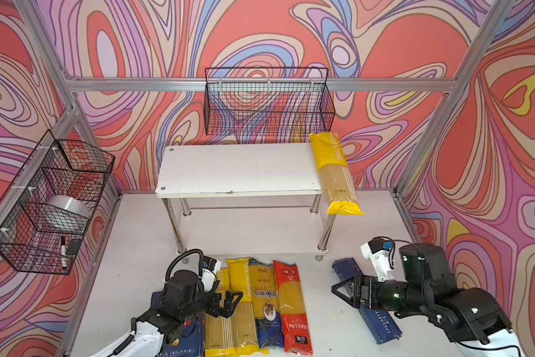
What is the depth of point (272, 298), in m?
0.909
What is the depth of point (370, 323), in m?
0.863
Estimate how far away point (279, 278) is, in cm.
95.3
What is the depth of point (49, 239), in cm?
75.8
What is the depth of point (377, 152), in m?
1.159
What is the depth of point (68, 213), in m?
0.709
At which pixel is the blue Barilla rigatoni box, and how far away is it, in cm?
(188, 347), 77.3 cm
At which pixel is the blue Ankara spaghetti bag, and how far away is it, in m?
(267, 295), 0.913 m
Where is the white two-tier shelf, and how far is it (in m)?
(279, 169), 0.802 m
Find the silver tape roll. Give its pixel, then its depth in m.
(65, 206), 0.748 m
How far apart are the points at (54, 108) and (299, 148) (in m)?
0.738
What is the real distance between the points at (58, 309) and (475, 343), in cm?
100.4
